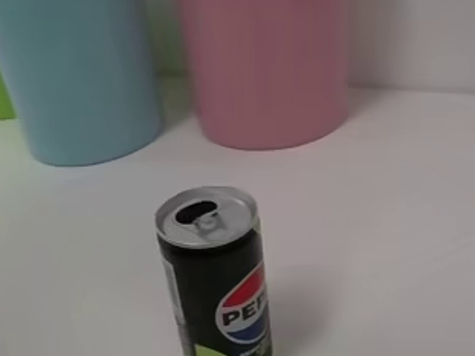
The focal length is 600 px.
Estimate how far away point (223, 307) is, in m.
0.302
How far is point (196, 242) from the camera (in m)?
0.285
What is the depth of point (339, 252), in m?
0.414
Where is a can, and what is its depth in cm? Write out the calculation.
Position in the image: (211, 251)
Endpoints: (170, 292), (264, 280)
Size in pixels = sqrt((264 - 170)^2 + (292 - 280)^2) = 95 px
Actual size: about 4.8 cm
Distance = focal length * actual size / size in pixels = 600 * 4.8 / 95 = 30.3 cm
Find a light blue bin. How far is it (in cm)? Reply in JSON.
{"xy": [61, 6], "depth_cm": 50.0}
